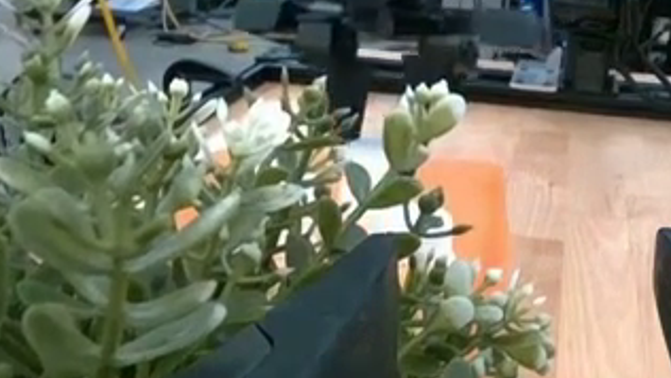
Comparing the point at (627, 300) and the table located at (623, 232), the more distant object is the table located at (623, 232).
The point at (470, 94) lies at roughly 72 cm from the camera.
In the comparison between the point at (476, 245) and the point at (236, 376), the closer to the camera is the point at (236, 376).
